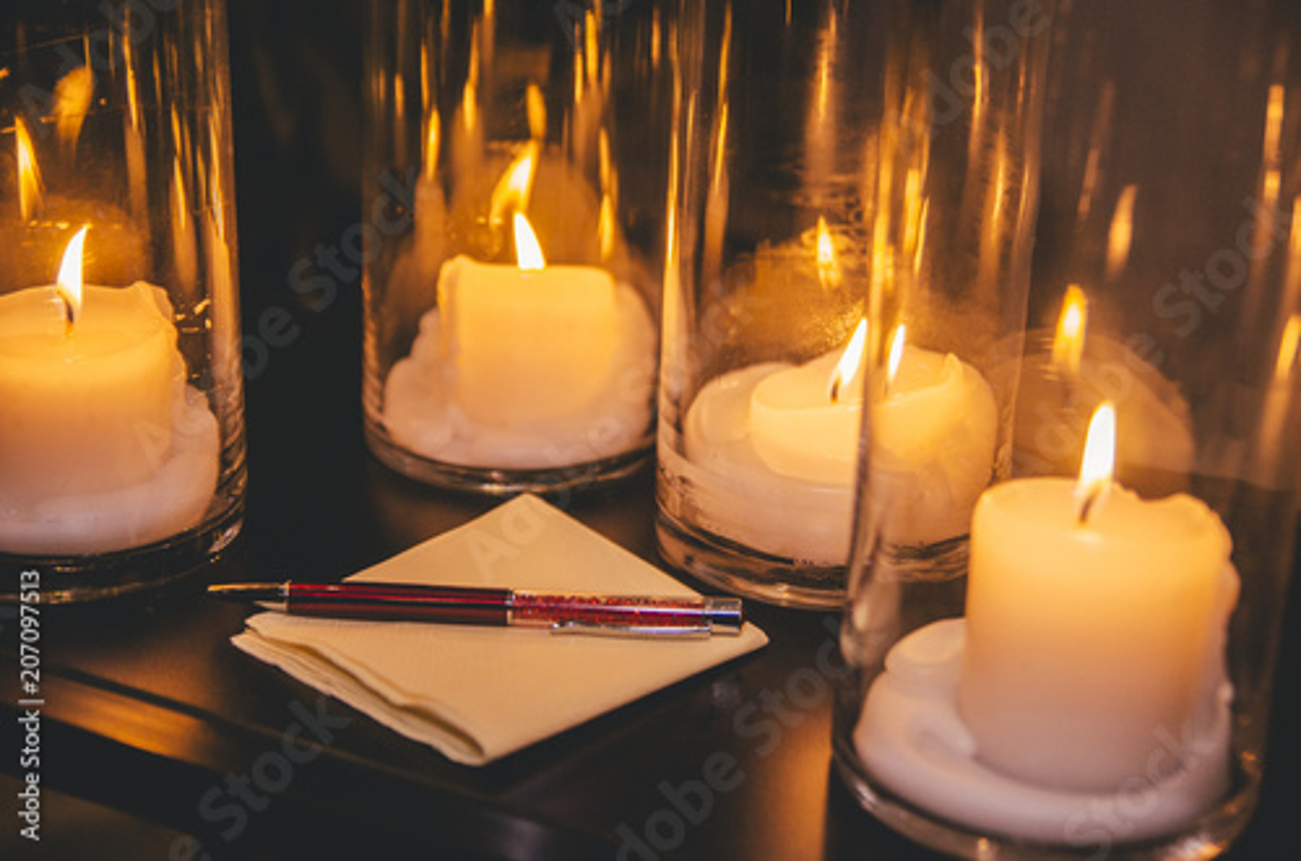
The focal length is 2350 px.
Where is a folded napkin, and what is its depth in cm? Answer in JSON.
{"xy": [493, 662], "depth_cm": 58.9}
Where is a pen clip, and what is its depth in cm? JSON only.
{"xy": [633, 630], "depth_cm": 60.5}
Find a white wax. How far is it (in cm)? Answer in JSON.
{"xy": [1010, 805], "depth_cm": 51.8}
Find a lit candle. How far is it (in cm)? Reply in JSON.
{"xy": [1091, 625], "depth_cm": 51.4}
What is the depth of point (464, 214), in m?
0.719
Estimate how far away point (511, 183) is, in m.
0.714
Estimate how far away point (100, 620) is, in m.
0.618
